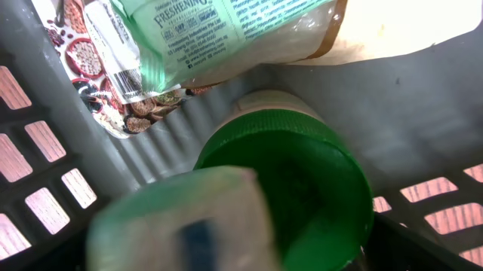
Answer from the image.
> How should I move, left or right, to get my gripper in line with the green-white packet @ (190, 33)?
left
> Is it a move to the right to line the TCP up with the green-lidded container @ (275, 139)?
Yes.
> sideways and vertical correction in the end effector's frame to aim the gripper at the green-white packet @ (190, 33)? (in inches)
left by 0.7, then up by 2.6
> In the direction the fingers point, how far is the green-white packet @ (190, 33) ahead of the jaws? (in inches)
1.1
